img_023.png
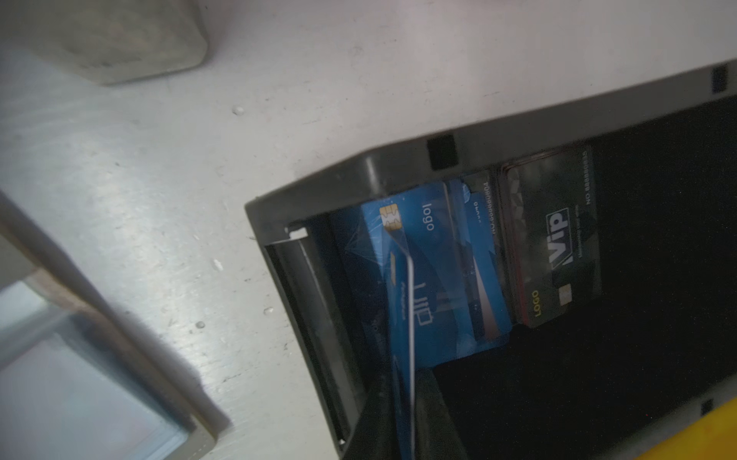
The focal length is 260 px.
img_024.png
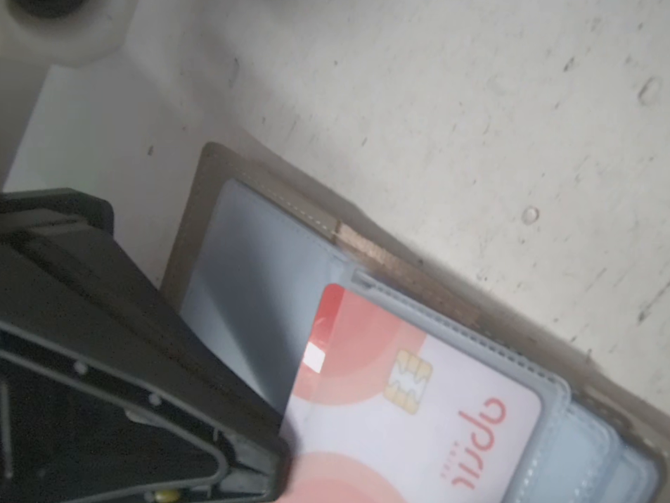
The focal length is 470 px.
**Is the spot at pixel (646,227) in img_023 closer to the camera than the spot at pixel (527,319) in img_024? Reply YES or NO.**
NO

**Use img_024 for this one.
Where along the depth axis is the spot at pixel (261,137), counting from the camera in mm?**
149 millimeters

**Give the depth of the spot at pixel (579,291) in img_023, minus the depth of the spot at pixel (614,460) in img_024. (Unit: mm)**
83 millimeters

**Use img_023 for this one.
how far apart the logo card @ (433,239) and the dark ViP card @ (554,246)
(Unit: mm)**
73 millimeters

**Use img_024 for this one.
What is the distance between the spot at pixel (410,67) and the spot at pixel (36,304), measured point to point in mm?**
97 millimeters

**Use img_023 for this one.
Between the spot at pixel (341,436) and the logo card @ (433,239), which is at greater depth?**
the logo card @ (433,239)

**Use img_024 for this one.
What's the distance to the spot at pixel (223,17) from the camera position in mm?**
168 millimeters

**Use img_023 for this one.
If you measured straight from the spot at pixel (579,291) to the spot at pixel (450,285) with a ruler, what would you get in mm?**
84 millimeters

